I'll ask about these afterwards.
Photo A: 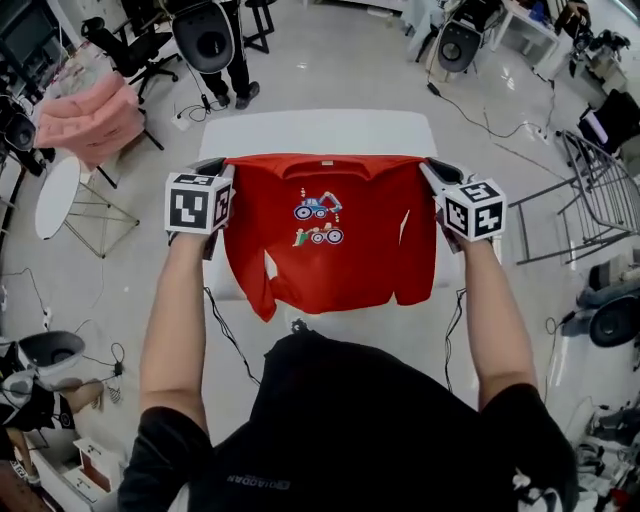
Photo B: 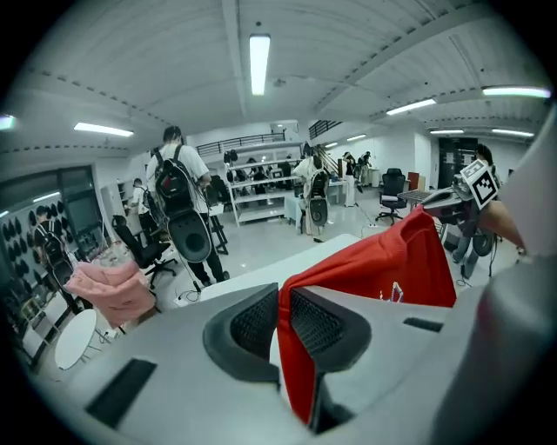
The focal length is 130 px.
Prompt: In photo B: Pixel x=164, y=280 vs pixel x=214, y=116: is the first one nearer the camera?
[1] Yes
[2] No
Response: [1]

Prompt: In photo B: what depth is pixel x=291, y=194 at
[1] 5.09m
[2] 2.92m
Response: [2]

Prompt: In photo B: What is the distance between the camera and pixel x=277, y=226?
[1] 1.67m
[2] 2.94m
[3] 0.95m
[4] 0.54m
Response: [2]

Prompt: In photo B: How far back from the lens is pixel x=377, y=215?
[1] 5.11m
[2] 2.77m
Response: [2]

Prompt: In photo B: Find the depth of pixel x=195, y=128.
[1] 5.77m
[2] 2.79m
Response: [2]

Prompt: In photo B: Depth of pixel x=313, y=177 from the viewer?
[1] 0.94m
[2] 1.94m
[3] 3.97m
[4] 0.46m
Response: [2]

